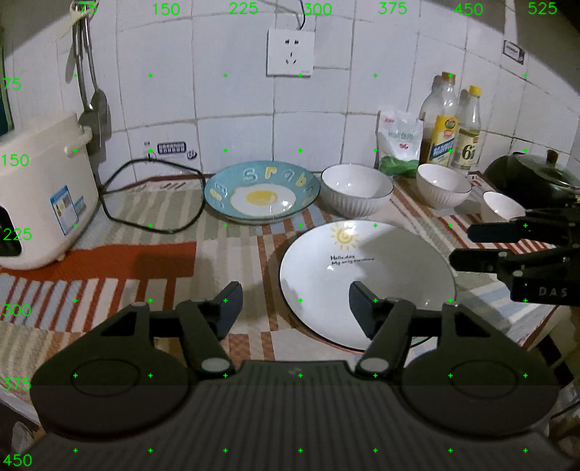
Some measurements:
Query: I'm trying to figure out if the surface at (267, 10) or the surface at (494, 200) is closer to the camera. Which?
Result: The surface at (267, 10)
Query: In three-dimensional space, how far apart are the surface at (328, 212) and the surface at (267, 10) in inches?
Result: 15.3 inches
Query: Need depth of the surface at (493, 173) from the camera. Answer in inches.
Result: 25.7 inches
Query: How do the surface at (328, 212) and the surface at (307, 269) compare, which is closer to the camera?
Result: The surface at (307, 269)
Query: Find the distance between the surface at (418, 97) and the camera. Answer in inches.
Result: 20.6 inches
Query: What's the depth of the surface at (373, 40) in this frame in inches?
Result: 17.0 inches
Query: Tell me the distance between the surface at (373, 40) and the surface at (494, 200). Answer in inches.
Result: 16.0 inches
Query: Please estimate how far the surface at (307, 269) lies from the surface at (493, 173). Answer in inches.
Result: 28.1 inches
